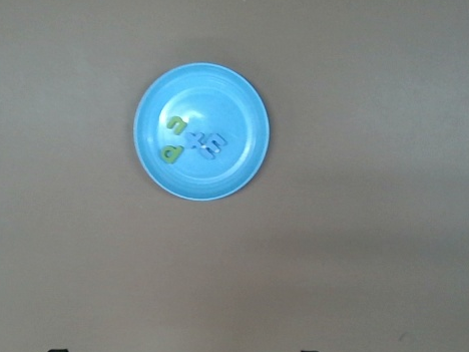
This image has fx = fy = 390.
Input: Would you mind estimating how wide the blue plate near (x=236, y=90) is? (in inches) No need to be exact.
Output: Around 8 in.
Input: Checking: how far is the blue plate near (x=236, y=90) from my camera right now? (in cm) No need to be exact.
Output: Around 57 cm.
